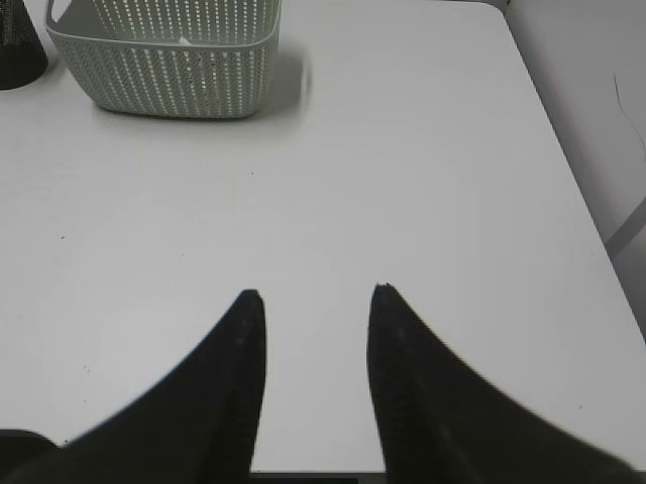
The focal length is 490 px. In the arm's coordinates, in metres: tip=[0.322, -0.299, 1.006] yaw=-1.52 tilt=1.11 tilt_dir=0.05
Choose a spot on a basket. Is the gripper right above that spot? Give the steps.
Basket: at (153, 57)
Spot straight below the gripper: below the image
Error right in the image ~ -0.138 m
Error up in the image ~ 0.326 m
Image right, in the arm's axes = (cos(yaw), sin(yaw)) = (cos(-1.52), sin(-1.52)) = (0.051, -0.999)
Image up, in the arm's axes = (-sin(yaw), cos(yaw)) = (0.999, 0.051)
Move = error right * image right + error up * image up = -0.138 * (0.051, -0.999) + 0.326 * (0.999, 0.051) = (0.319, 0.154) m
Goal = tip + move = (0.322, -0.299) + (0.319, 0.154) = (0.641, -0.145) m
Distance to move = sqrt(0.319**2 + 0.154**2) = 0.354 m
Lined up (within 0.02 m)? 0.354 >= 0.02, so no
